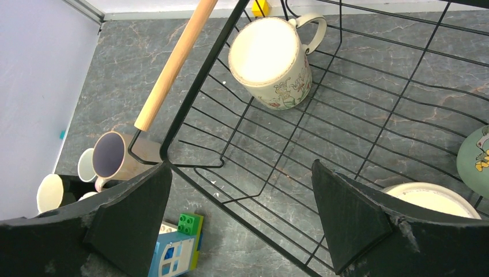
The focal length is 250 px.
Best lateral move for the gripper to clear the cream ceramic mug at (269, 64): left.
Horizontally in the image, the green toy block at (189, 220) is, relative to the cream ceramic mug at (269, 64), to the left.
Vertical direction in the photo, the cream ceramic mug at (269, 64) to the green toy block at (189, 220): down.
